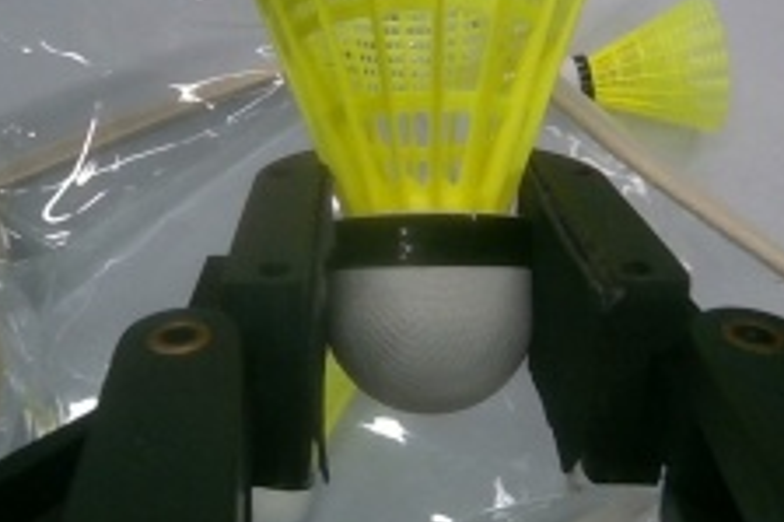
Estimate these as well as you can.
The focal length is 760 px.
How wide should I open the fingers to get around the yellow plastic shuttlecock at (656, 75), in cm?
5.6 cm or so.
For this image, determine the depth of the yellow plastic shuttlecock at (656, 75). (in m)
Approximately 0.347 m.
